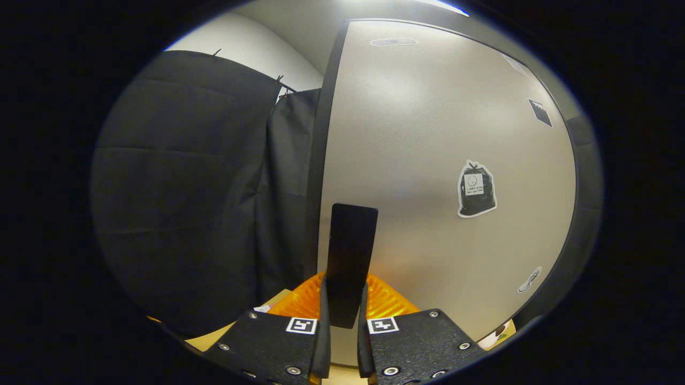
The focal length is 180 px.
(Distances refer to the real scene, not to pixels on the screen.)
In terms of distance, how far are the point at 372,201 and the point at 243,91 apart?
1.039 m

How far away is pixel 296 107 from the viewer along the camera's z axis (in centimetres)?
91.0

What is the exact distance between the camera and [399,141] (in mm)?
133

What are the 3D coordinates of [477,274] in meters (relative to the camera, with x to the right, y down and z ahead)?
(0.134, 0.088, 0.115)

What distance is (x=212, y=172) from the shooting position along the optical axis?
562 mm

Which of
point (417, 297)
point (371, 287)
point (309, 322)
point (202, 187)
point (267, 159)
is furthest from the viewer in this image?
point (267, 159)

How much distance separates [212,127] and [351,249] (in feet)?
2.694

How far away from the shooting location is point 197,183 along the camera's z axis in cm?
48.5

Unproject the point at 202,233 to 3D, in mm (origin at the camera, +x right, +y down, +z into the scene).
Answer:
(-563, 167, 493)

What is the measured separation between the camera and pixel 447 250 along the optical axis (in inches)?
4.93

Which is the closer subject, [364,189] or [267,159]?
[364,189]

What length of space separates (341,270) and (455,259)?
0.346 ft

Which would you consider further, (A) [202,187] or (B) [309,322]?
(A) [202,187]

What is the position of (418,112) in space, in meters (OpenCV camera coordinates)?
(0.067, -0.085, 0.126)

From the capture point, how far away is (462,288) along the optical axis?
12.0 centimetres

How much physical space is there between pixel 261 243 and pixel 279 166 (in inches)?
17.10

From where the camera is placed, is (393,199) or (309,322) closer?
(309,322)

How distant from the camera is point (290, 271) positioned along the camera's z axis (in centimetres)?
70.6

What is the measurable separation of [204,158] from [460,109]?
2.610ft

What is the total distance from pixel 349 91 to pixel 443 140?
0.104 m

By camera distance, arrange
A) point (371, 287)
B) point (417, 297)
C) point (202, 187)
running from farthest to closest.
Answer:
point (202, 187) → point (417, 297) → point (371, 287)

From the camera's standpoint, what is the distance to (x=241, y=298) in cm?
56.9

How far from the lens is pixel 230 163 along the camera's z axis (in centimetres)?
65.7
